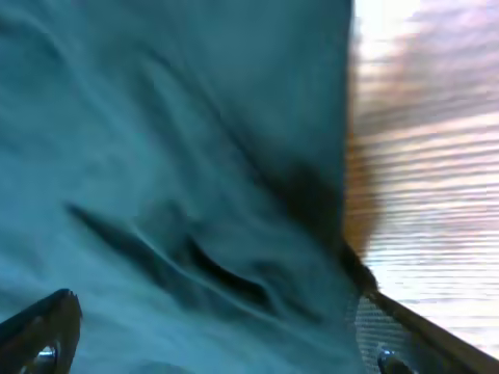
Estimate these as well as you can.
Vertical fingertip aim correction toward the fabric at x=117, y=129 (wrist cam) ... up
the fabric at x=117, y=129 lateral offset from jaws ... left by 2 in
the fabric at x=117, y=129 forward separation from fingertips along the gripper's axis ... 3 in
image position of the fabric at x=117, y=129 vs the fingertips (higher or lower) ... higher
